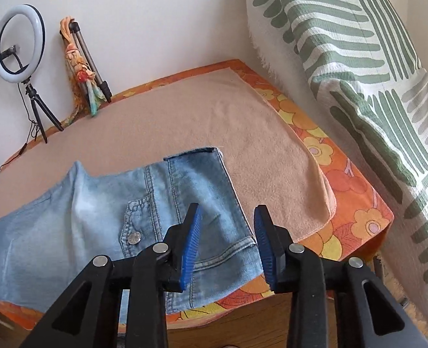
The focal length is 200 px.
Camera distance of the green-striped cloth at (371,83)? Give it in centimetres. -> 35.3 cm.
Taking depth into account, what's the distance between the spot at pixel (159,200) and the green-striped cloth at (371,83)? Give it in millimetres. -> 542 mm.
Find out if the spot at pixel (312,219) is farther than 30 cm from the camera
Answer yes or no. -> No.
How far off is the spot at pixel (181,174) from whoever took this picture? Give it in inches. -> 10.5 in.
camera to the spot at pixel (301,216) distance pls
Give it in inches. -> 9.0 in.
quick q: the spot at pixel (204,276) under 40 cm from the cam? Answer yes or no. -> Yes.
